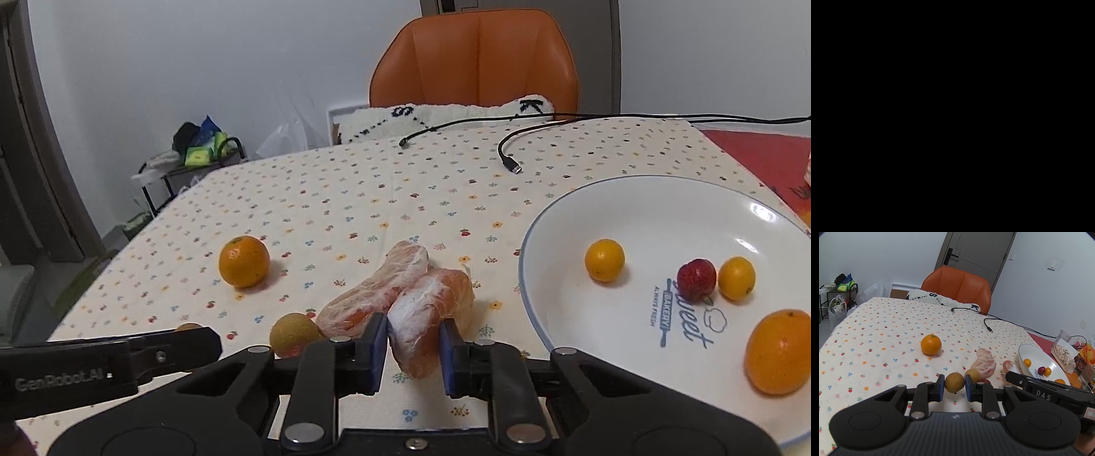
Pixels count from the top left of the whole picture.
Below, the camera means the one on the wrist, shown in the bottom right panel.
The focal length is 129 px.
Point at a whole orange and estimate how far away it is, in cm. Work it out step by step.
Location: (931, 344)
Edge pixels: (929, 334), (932, 355)
Size in pixels = sqrt((932 - 929)^2 + (355 - 334)^2) = 21 px
Actual size: about 3.8 cm
Depth = focal length * actual size / size in pixels = 129 * 3.8 / 21 = 23.3 cm
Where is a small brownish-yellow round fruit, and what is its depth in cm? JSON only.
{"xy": [954, 382], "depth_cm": 13.9}
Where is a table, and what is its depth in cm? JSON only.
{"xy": [870, 338], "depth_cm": 21.6}
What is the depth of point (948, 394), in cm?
18.2
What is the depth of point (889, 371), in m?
0.178
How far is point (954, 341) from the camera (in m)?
0.305
